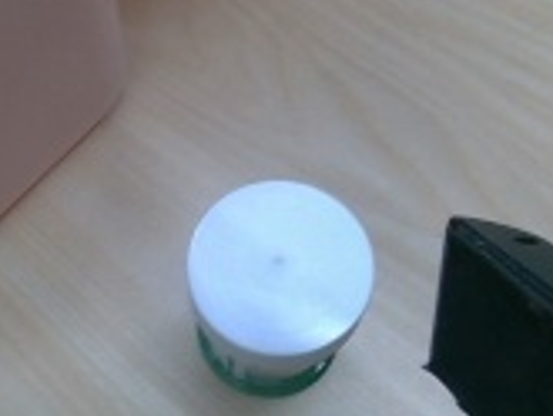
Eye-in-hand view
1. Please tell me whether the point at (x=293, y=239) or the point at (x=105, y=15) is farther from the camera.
point at (x=105, y=15)
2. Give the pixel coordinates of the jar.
(x=279, y=273)
